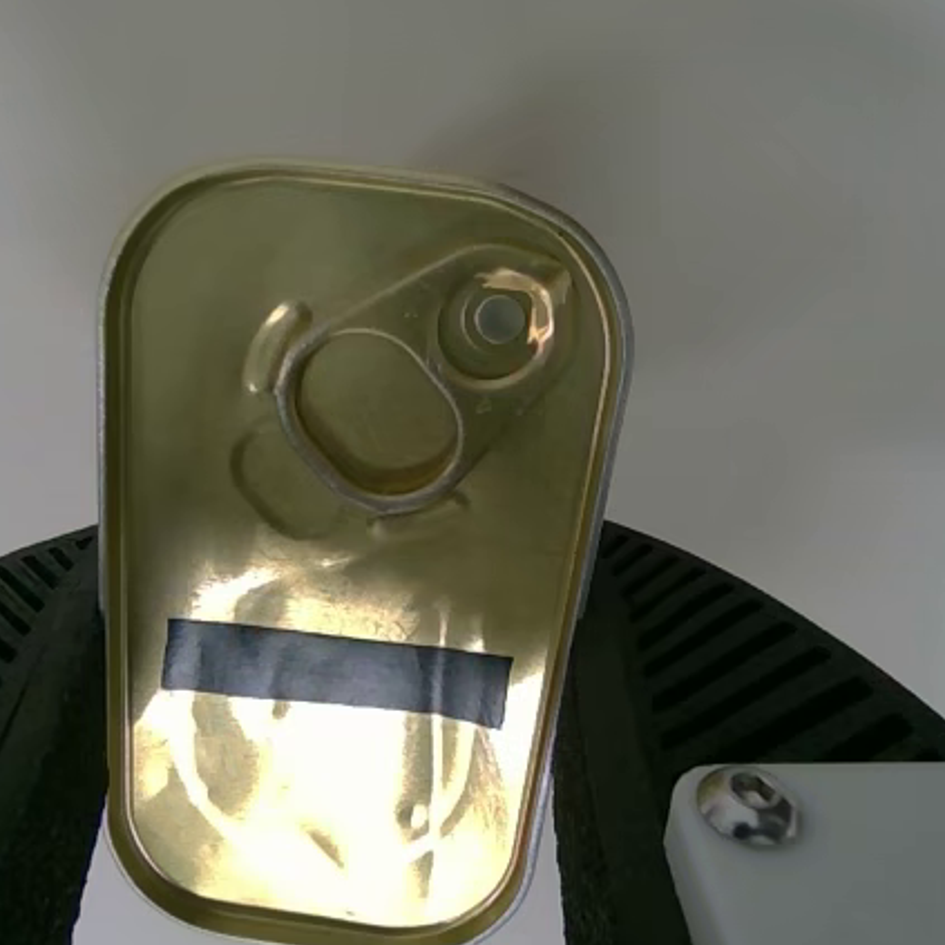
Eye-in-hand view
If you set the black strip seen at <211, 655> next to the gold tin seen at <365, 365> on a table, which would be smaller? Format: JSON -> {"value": "black strip"}
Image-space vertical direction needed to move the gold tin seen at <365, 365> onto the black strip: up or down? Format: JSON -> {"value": "down"}
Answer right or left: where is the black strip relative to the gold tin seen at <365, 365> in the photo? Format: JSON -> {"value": "left"}
